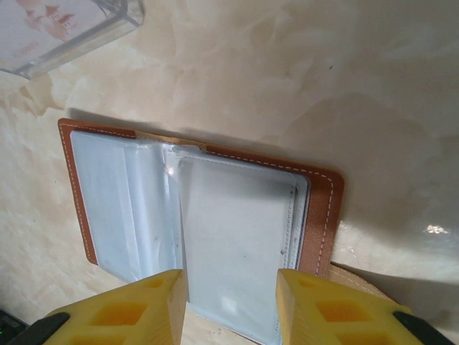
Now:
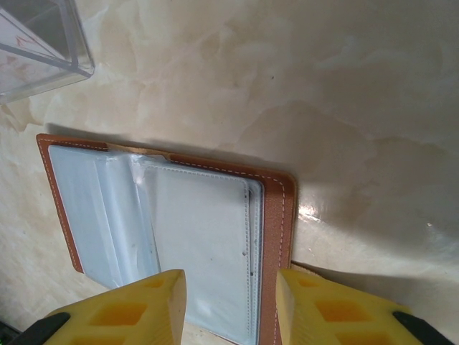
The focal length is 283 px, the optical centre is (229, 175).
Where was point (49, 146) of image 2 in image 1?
[72, 132]
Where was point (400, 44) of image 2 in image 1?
out of view
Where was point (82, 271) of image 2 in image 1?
[96, 262]
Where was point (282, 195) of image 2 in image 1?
[330, 192]
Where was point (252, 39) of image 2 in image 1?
[312, 25]
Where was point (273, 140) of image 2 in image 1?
[324, 134]
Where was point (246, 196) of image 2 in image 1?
[292, 192]
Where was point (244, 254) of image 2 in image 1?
[282, 252]
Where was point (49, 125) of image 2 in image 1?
[71, 110]
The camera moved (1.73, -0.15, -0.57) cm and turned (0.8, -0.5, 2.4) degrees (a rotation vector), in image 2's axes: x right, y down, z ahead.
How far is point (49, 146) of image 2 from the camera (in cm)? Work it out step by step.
In image 1: (72, 132)
Lens distortion: small
Without the rotation = (72, 132) rotated by (-0.8, 0.5, -2.4) degrees = (74, 143)
Disparity in x = 74 - 49 = 25 px
Pixels from centre = 74 - 229 = -155 px
Depth = (focal length * move right - pixels from centre * move ahead) / disparity = (283 * 1.73 - (-155) * (-0.57)) / 25 = (489.59 - 88.35) / 25 = 401.24 / 25 = 16.0 cm
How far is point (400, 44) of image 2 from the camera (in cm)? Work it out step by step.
In image 1: out of view, so can't triangulate
Depth by eye: about 7.7 cm
